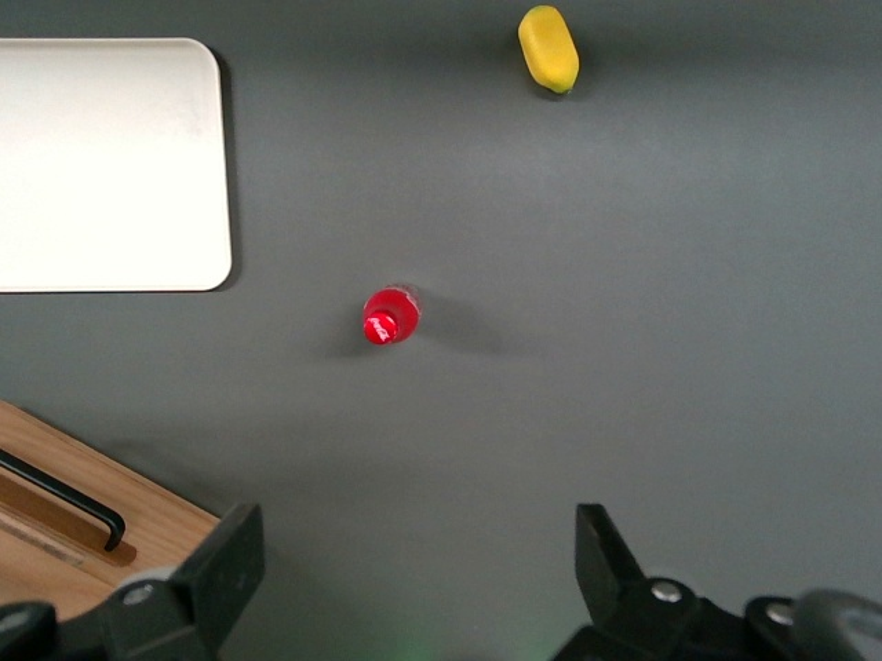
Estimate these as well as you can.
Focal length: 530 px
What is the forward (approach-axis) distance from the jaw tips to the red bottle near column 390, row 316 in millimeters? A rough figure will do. 299 millimetres
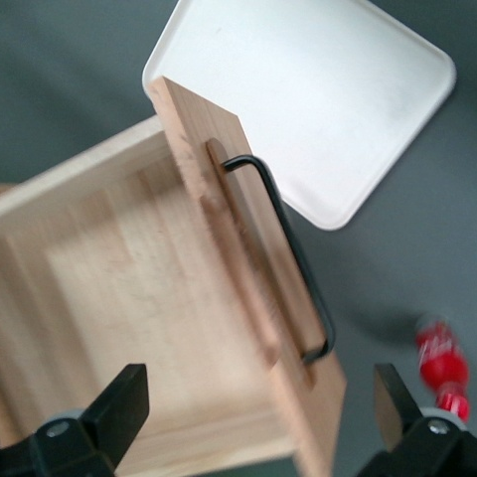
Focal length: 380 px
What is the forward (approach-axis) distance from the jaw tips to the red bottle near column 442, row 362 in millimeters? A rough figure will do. 247 millimetres
